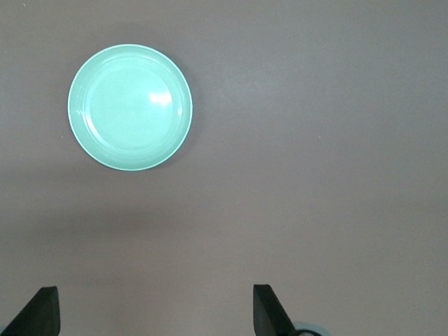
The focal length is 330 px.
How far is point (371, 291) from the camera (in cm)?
58.6
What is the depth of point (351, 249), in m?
0.575
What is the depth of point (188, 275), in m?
0.586
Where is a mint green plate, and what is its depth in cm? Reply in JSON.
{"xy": [130, 107], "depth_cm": 54.1}
